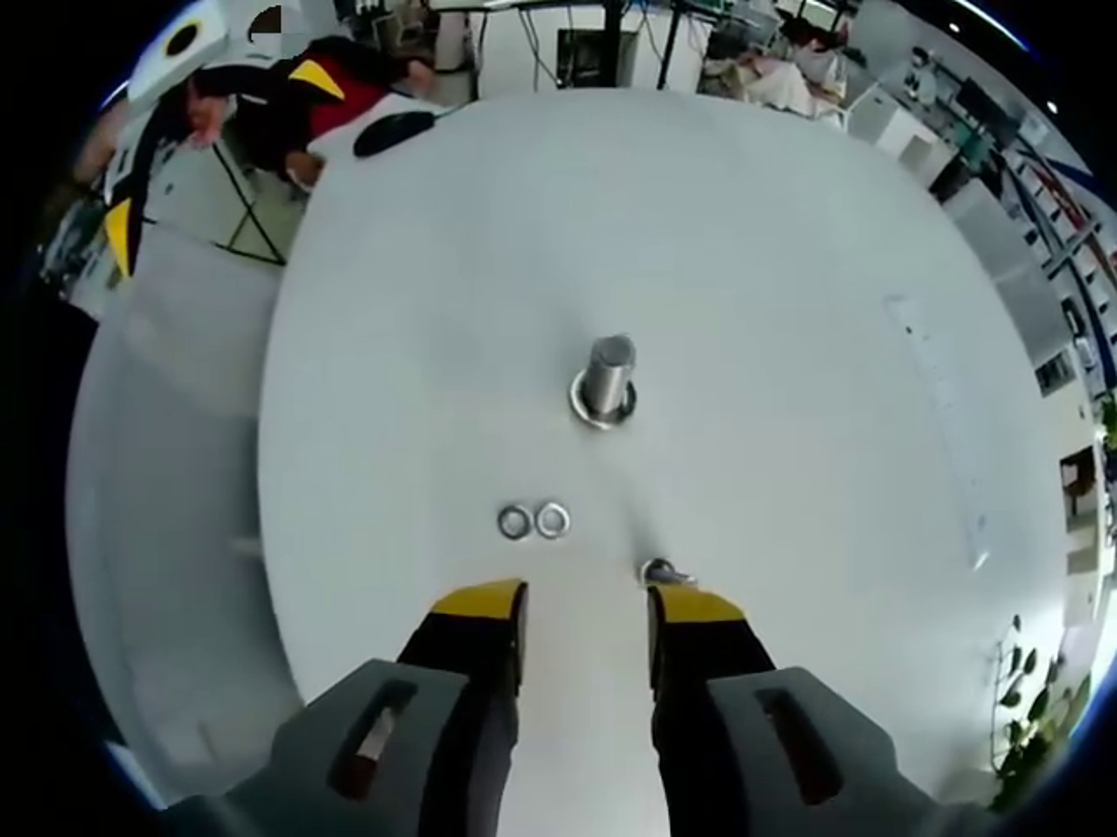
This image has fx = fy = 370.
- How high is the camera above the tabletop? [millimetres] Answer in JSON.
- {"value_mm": 198}
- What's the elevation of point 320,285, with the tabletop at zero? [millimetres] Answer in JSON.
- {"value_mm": 0}
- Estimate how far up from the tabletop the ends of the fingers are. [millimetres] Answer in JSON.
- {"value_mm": 60}
